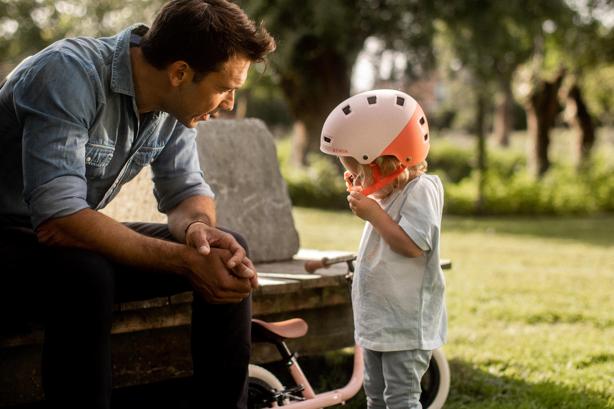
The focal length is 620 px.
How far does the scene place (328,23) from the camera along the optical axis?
10.5 metres

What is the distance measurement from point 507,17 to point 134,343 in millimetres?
10412

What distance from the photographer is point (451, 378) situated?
11.1 feet

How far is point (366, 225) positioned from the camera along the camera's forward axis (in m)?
2.29

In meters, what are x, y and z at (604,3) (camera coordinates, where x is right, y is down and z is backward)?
(6.98, -4.72, -14.91)

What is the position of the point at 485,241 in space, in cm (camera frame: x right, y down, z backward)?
(257, 54, -907)

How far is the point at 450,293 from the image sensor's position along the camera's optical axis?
549cm

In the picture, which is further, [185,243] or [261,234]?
[261,234]

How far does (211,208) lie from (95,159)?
497mm

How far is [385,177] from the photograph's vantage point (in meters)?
2.26

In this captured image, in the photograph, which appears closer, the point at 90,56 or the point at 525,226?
the point at 90,56

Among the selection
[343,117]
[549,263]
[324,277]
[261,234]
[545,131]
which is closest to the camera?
[343,117]

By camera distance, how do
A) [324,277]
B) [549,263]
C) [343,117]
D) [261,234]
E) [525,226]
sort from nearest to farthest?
[343,117] < [324,277] < [261,234] < [549,263] < [525,226]

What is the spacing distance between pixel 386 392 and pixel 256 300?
0.78 m

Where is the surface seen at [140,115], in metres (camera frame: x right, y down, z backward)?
(-0.59, -0.32, -2.21)

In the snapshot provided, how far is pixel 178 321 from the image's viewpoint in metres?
2.52

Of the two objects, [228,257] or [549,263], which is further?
[549,263]

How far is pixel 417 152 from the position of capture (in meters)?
2.25

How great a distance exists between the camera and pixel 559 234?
33.7ft

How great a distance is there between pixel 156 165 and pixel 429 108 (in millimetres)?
46920

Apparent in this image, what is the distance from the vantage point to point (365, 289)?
2.24 m

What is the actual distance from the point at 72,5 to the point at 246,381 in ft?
52.0

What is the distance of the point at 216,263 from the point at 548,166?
16072mm
